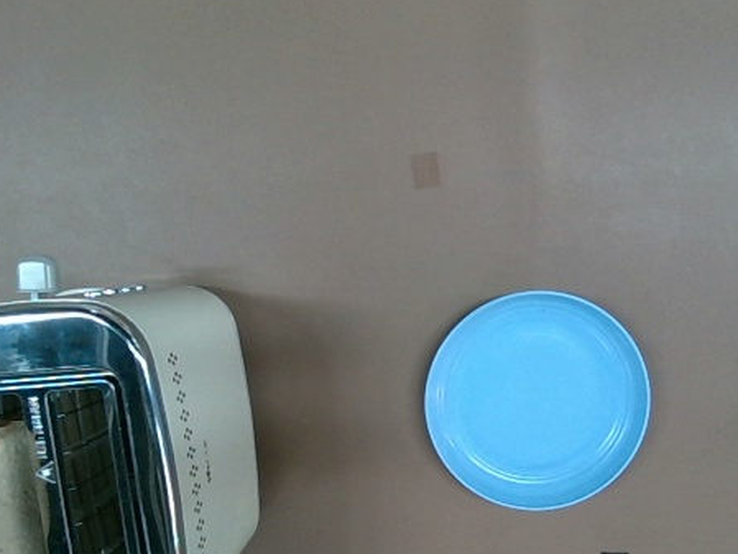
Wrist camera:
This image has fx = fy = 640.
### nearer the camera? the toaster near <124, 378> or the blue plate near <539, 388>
toaster

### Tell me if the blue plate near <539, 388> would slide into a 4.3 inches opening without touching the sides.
no

